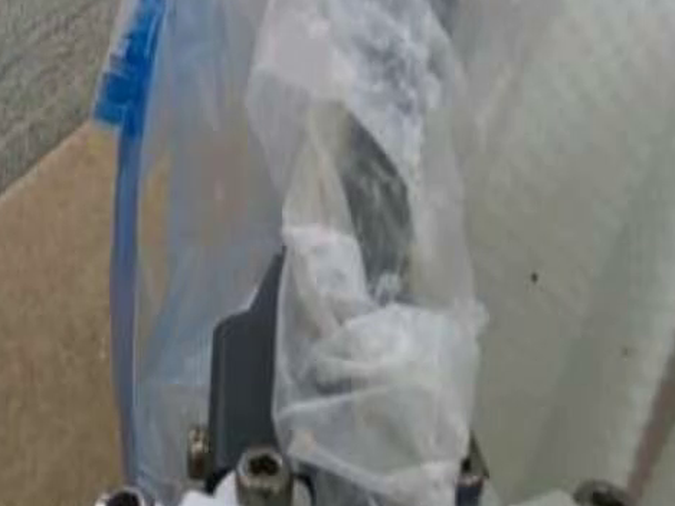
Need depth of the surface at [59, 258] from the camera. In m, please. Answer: 0.523
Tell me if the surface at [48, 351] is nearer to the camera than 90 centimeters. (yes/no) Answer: Yes.
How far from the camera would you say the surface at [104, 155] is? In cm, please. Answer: 58.9
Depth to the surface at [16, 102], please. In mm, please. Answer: 603
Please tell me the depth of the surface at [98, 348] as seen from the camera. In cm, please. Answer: 49.2
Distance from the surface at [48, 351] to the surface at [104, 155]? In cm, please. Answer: 16.0
